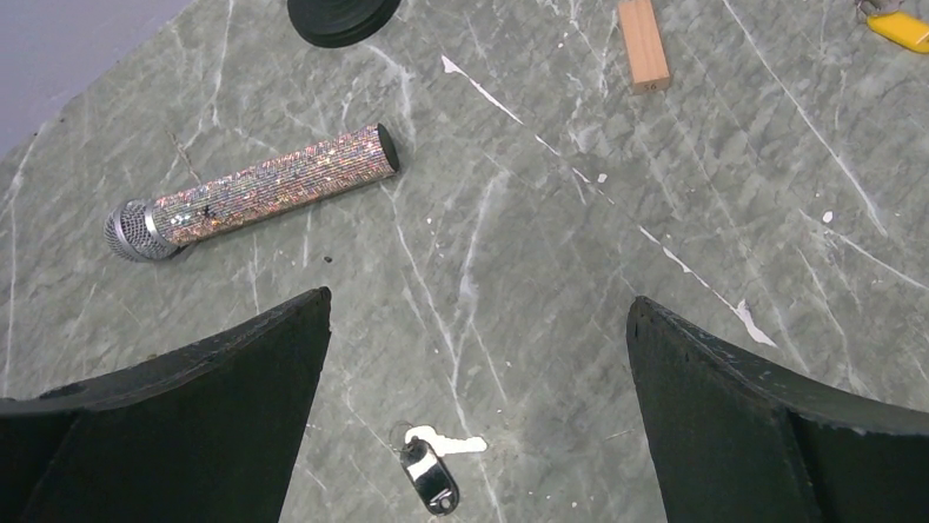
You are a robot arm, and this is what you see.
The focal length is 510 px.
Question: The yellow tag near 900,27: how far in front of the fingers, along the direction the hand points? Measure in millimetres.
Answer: 251 mm

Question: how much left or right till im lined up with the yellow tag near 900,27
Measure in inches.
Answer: right 10.9 in

